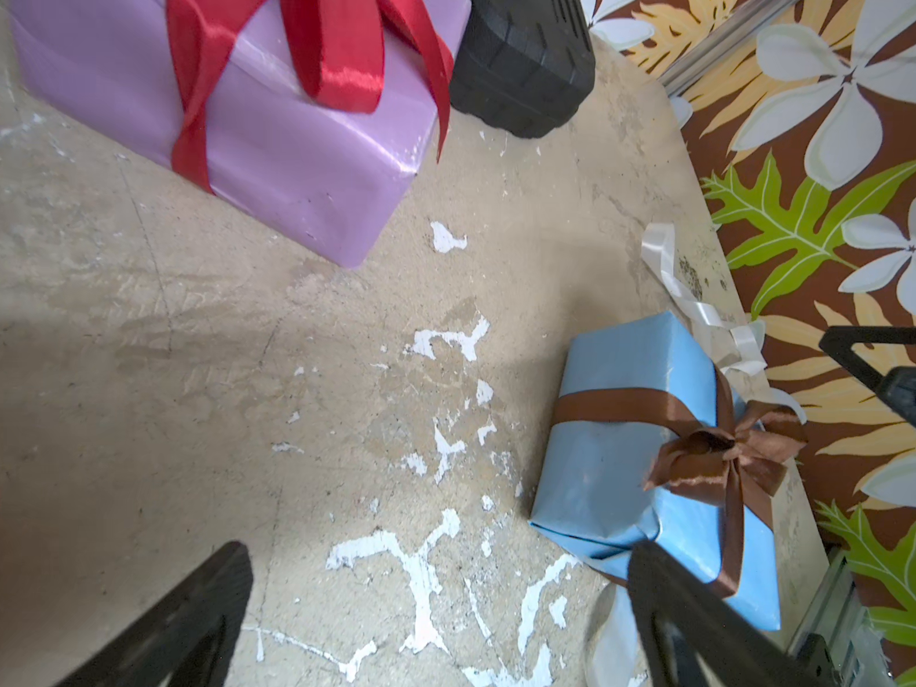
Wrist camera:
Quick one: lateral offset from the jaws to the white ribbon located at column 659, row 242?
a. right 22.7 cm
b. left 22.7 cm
a
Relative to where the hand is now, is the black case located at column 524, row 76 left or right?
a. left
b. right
b
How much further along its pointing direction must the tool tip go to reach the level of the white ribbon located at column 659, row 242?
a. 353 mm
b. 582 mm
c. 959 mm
a
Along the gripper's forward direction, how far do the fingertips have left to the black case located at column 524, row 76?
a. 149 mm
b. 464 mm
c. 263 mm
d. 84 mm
c
